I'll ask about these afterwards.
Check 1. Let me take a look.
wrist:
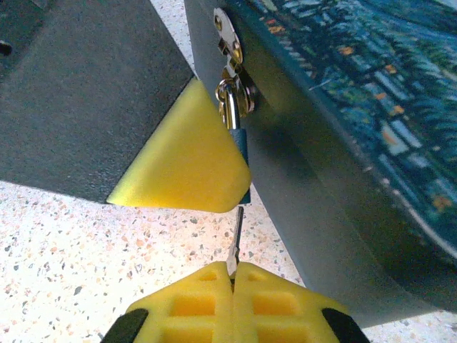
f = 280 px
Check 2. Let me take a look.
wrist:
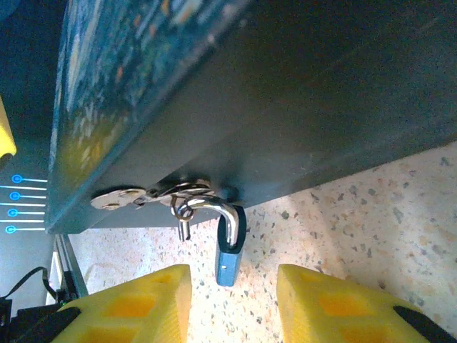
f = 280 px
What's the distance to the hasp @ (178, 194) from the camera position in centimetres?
8.6

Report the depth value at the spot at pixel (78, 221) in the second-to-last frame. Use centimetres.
17.2

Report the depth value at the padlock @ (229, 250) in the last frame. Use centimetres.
10.5

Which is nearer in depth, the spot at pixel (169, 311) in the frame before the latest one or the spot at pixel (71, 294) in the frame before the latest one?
spot at pixel (169, 311) in the frame before the latest one

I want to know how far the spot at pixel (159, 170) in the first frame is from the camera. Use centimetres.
6.5

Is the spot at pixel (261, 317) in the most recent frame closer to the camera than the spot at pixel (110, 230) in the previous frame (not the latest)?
Yes.

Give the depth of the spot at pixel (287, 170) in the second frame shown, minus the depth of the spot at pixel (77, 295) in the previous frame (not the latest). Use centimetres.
-6.6

